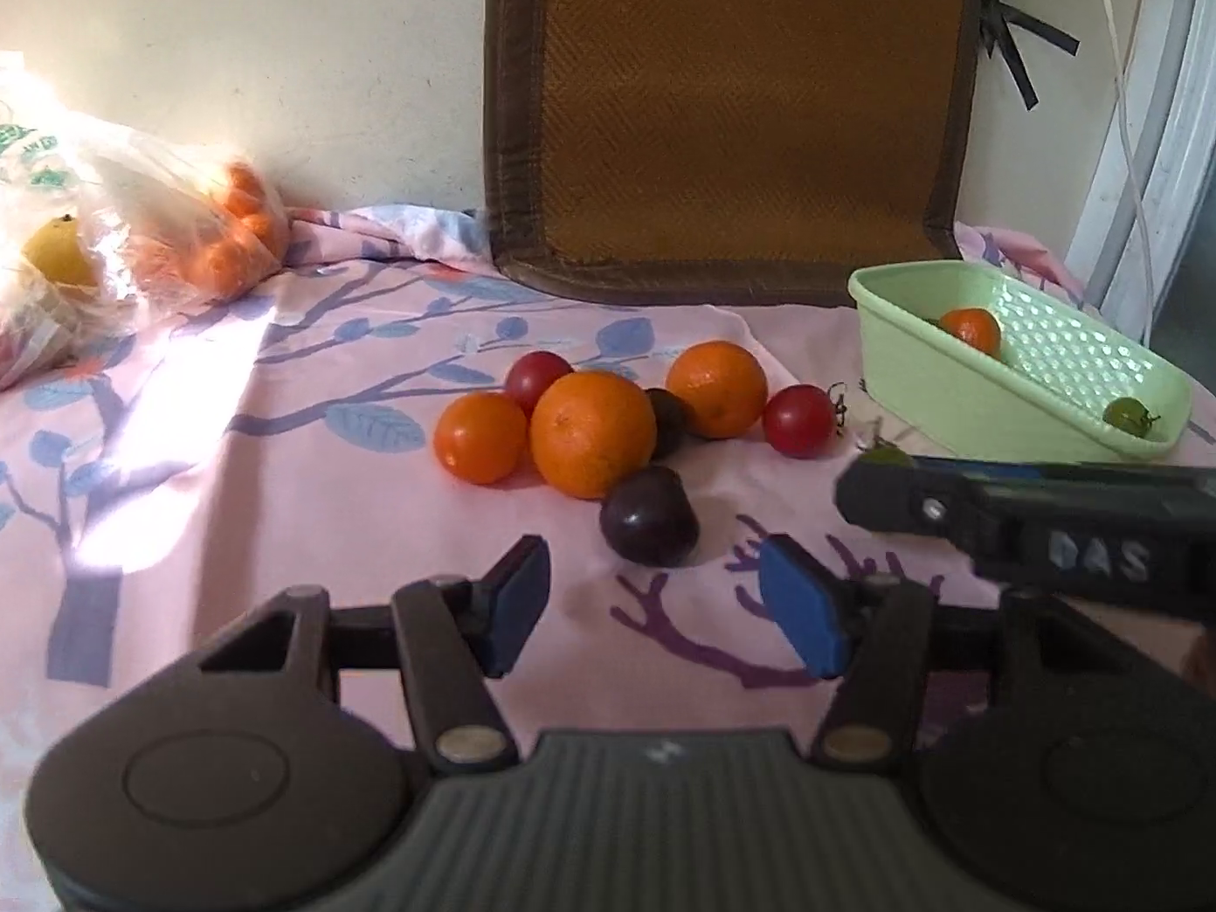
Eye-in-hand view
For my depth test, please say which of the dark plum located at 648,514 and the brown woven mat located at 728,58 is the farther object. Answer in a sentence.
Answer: Given the dark plum located at 648,514 and the brown woven mat located at 728,58, the farther one from the lens is the brown woven mat.
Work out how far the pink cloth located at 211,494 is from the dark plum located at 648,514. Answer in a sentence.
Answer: The estimated distance from the dark plum located at 648,514 to the pink cloth located at 211,494 is 135 millimetres.
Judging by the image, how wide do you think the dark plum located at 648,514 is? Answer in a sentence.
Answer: The dark plum located at 648,514 measures 26 millimetres across.
